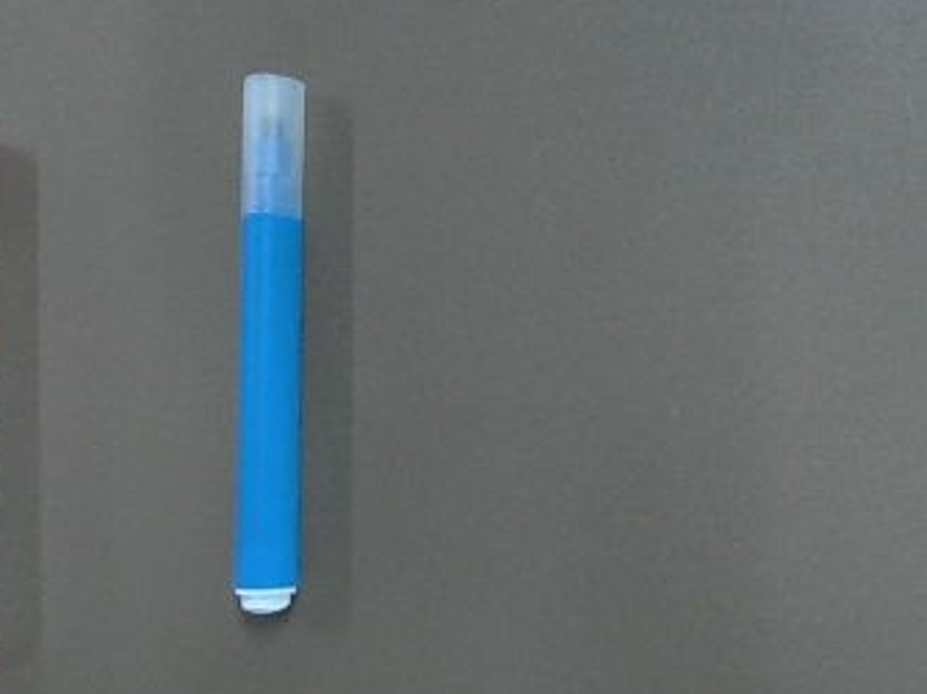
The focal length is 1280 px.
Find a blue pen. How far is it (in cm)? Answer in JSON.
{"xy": [267, 476], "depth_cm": 31.3}
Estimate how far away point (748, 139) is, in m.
0.315
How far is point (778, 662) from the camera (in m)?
0.305
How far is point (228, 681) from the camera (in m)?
0.323
